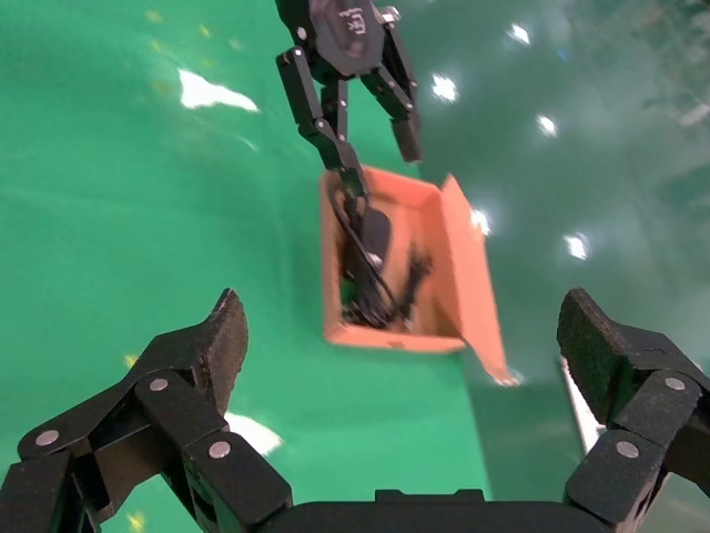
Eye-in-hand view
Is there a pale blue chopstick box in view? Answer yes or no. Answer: no
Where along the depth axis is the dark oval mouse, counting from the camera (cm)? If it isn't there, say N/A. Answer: 54.7 centimetres, roughly.
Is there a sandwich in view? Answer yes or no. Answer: no
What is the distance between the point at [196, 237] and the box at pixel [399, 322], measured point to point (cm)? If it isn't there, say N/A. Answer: 23.5 centimetres or so.
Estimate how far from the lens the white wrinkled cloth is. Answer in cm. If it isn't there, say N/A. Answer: N/A
